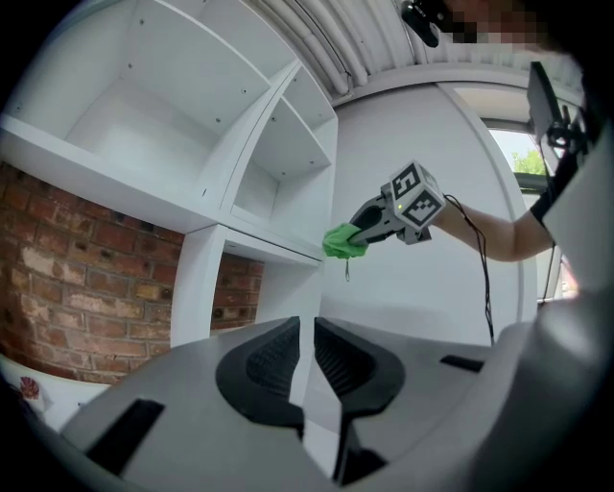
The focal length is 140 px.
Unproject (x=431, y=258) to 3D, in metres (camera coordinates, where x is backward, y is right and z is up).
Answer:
(-0.509, 0.535, -0.057)

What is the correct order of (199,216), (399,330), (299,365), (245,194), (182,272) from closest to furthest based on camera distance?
(199,216) → (182,272) → (299,365) → (245,194) → (399,330)

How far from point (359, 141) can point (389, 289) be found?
0.951 metres

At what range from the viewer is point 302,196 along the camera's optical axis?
1.578 feet

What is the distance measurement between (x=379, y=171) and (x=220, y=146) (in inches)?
31.15

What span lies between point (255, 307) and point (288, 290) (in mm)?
232

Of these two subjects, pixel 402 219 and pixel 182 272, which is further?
pixel 182 272

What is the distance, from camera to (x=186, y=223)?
7.63 inches

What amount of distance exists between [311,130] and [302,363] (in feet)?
2.931

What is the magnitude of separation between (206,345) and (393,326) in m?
0.702

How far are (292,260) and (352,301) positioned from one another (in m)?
0.482

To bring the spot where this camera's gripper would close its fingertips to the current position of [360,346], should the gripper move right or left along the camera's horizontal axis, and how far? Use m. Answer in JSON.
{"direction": "right", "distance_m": 0.019}

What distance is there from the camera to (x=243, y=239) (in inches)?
7.82

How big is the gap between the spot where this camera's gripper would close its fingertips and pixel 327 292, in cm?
65.4

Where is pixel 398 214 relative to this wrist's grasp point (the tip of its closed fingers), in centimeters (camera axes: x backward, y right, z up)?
(-8.9, 13.3, 10.1)

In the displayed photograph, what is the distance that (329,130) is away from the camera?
0.508m

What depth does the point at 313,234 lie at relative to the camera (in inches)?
16.57

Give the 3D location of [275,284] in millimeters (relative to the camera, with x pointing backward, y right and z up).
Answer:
(-448, -98, -125)

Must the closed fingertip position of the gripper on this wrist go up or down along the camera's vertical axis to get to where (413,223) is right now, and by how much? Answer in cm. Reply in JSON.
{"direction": "up", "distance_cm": 9.0}

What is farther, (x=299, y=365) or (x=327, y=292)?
(x=327, y=292)

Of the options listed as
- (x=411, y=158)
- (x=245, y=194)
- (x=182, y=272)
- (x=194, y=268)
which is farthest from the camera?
(x=411, y=158)

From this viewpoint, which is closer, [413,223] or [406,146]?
[413,223]

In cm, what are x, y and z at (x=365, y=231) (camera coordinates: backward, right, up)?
(-28.2, 11.9, 3.0)

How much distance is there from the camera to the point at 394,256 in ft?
1.967

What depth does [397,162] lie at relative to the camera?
676mm

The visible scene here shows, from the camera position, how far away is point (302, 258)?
318 millimetres

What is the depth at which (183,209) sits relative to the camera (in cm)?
13.4
